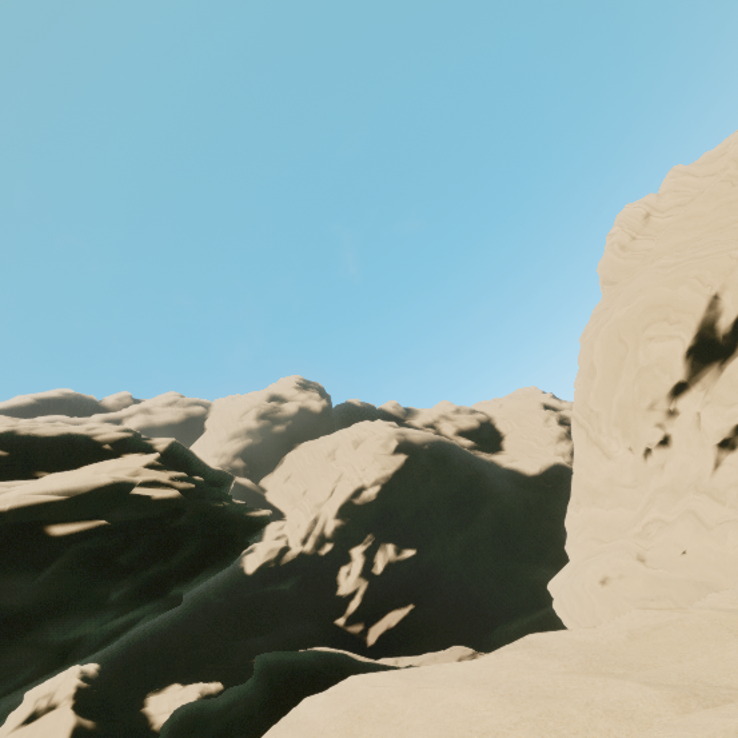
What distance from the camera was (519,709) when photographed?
1938 mm

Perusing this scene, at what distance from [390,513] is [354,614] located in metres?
13.1

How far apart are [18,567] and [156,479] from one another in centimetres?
371

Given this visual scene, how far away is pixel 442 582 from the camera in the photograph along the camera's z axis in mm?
54159

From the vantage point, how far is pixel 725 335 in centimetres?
2693

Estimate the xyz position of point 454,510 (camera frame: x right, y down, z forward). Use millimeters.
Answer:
(12639, 21000, 62726)

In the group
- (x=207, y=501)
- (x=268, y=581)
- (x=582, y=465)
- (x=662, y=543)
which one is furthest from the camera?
(x=268, y=581)

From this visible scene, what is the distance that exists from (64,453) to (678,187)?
2101 inches

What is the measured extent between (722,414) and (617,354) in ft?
26.4

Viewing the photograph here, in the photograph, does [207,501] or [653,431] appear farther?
[653,431]

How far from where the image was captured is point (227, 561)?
39.8 ft

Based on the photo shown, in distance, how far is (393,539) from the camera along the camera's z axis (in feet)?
182

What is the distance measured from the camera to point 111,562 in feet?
29.8

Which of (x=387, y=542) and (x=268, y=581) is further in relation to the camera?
(x=387, y=542)

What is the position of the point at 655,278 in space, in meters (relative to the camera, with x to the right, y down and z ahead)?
(20.95, -6.56, 31.05)

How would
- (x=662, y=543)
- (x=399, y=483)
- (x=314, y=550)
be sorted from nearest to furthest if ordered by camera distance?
(x=662, y=543)
(x=314, y=550)
(x=399, y=483)

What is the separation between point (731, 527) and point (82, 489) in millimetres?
31473

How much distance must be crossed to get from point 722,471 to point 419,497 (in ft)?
135

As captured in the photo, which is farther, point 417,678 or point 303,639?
point 303,639

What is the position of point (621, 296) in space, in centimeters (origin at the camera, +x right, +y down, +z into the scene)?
(1997, -564, 3367)

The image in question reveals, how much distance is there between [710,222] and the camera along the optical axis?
34979 millimetres

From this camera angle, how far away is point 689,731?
1.43 m

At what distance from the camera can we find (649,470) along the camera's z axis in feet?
99.9
